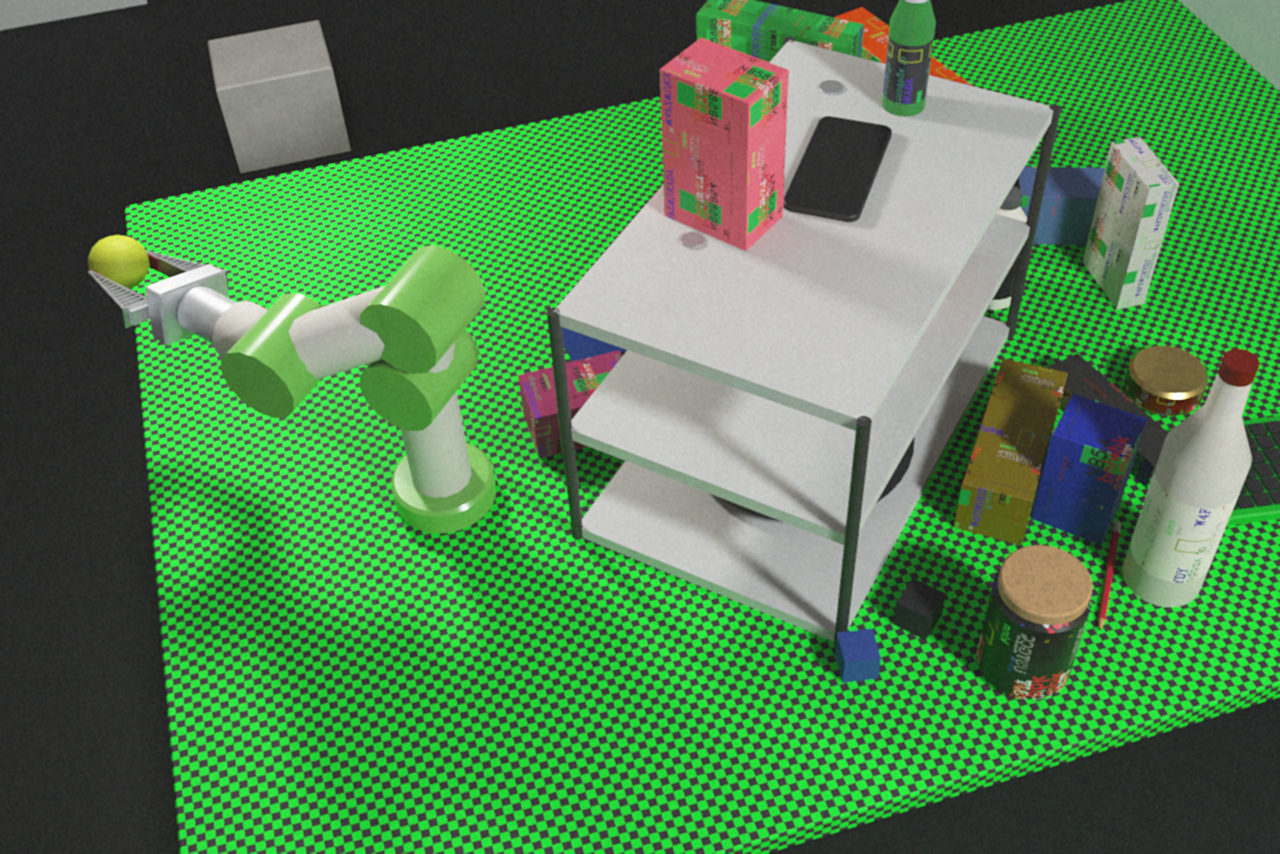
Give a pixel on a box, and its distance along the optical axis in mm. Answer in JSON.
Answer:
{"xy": [1087, 468], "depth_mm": 1405}

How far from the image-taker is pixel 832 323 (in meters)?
1.249

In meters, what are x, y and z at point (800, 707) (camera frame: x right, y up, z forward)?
(0.152, -0.265, 1.348)

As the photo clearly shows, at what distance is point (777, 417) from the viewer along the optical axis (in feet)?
4.531

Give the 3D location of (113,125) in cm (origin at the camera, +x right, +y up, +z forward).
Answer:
(-117.8, 67.5, 319.4)

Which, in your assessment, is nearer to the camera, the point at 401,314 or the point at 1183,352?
the point at 401,314

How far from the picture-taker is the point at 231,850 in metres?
1.269

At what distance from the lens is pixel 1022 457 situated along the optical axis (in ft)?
4.786

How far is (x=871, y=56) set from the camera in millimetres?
1761

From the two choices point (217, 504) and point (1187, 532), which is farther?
point (217, 504)

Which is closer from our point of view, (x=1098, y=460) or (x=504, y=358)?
(x=1098, y=460)

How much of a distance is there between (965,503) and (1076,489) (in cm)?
11.0

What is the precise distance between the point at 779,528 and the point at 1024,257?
1.399 feet

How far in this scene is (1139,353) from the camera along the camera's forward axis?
5.275ft

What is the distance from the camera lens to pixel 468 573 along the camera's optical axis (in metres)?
1.473

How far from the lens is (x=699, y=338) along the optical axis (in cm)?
124.2

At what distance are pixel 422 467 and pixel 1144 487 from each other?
0.762 meters

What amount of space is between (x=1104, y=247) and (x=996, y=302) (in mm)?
145
